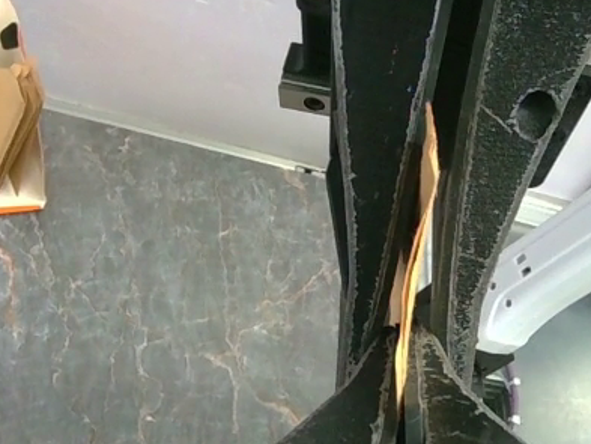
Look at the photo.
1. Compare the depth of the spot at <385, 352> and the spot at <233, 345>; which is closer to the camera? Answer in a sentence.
Measured from the camera, the closer of the spot at <385, 352> and the spot at <233, 345> is the spot at <385, 352>.
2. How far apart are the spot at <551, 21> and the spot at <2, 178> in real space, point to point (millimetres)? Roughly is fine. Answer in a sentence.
Between the spot at <551, 21> and the spot at <2, 178>, the distance is 587 millimeters.
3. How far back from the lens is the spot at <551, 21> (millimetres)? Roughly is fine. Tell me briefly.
The spot at <551, 21> is at a depth of 106 millimeters.
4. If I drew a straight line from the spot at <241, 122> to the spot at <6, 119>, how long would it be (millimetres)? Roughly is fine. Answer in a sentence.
Measured point to point, the spot at <241, 122> and the spot at <6, 119> are 240 millimeters apart.
